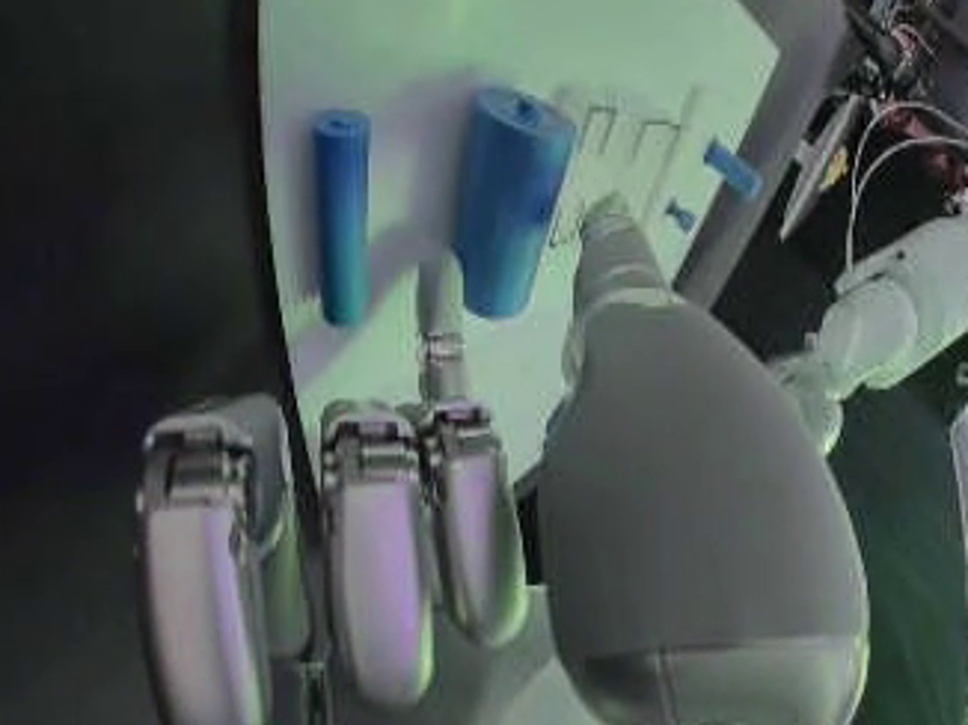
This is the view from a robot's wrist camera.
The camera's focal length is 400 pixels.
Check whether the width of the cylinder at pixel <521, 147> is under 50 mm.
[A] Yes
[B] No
[A]
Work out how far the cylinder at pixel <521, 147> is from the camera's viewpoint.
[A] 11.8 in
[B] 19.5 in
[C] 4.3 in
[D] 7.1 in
[C]
